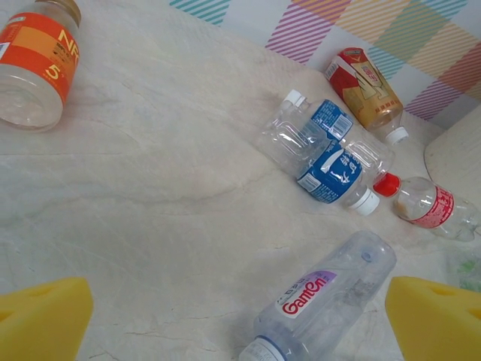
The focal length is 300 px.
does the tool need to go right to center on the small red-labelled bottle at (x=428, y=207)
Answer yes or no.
Yes.
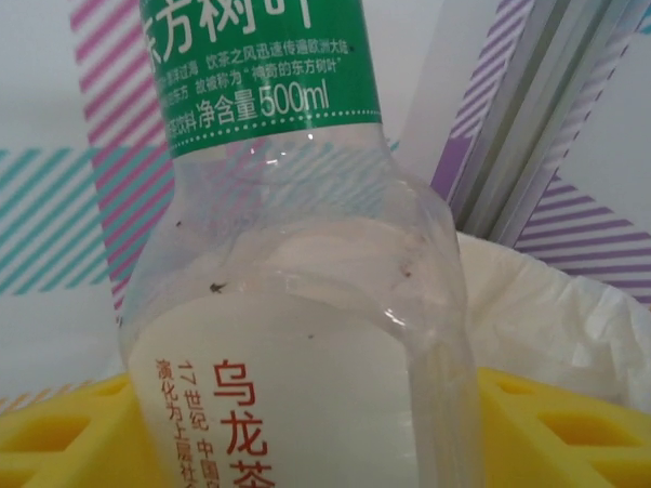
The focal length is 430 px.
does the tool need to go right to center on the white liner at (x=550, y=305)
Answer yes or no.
Yes.
